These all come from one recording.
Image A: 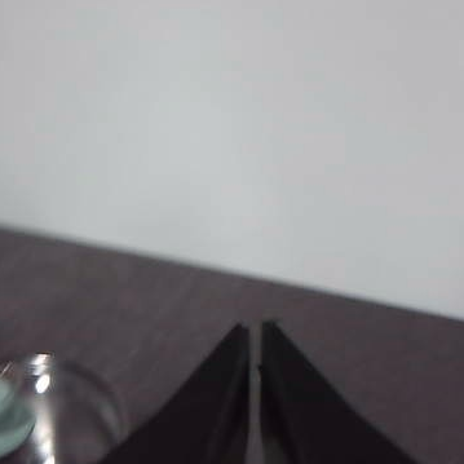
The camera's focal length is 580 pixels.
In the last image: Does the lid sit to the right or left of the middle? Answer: left
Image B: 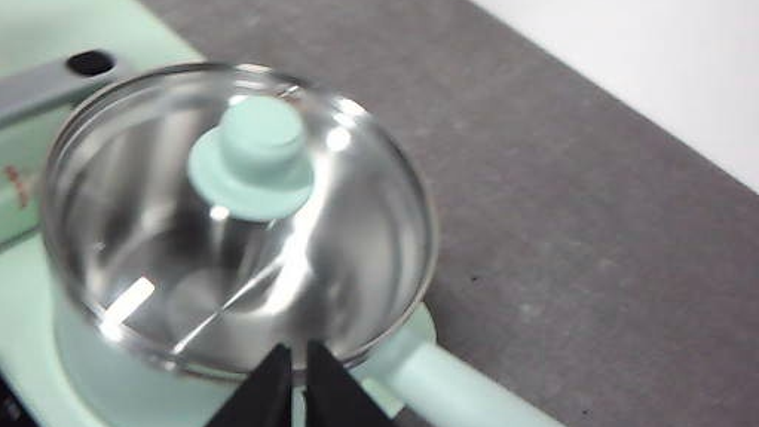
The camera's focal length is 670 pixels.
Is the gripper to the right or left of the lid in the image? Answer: right
